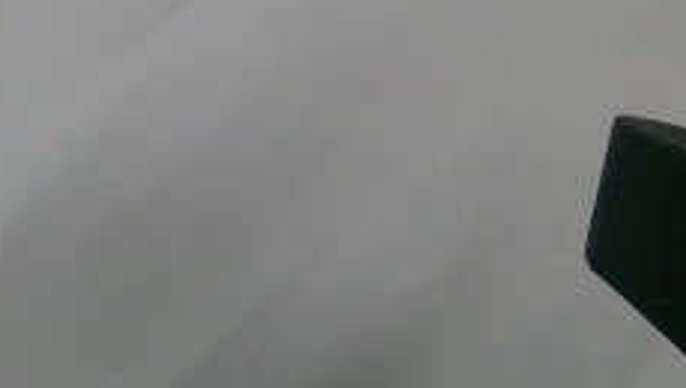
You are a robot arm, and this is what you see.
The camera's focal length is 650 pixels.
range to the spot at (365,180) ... 16.3 cm
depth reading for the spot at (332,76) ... 17.5 cm
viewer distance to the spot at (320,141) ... 16.6 cm
